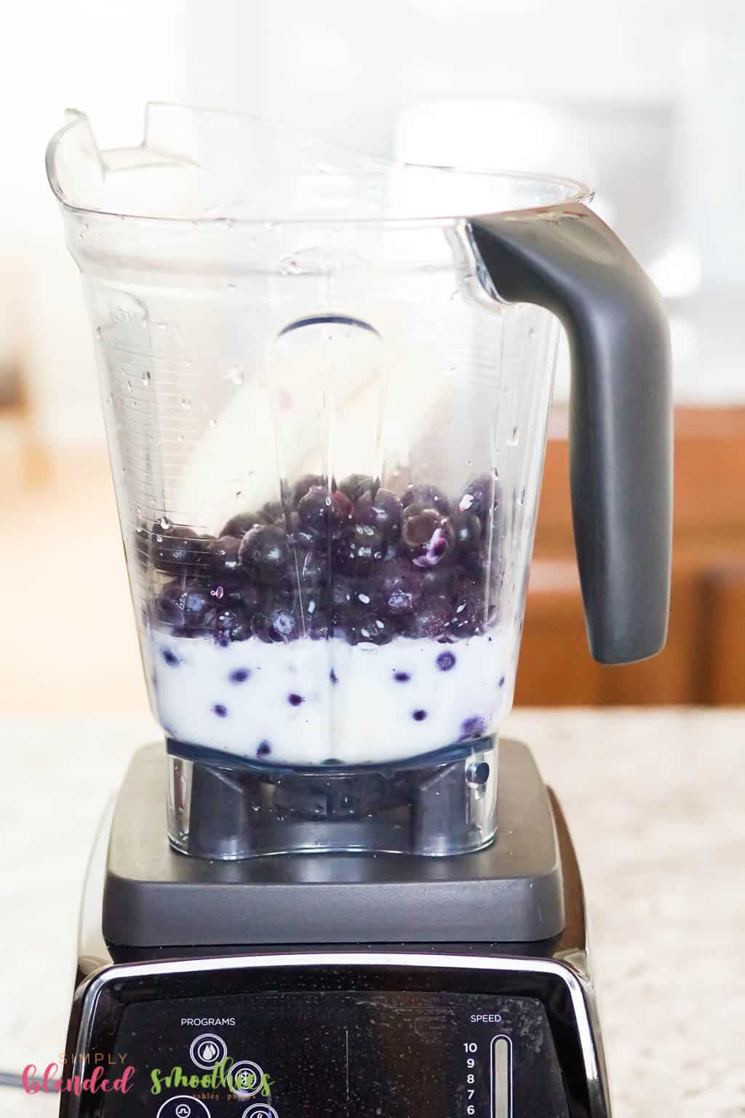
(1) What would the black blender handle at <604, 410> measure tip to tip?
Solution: Somewhere around 15 cm.
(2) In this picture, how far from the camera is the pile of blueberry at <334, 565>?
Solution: About 66 cm.
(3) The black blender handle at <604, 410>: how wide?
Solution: The black blender handle at <604, 410>: about 3 cm.
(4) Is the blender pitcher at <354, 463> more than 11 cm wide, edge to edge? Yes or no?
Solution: Yes
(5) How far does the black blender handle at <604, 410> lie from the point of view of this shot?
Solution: The camera is 62 cm from the black blender handle at <604, 410>.
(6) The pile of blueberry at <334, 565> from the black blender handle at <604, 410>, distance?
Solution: ~11 cm
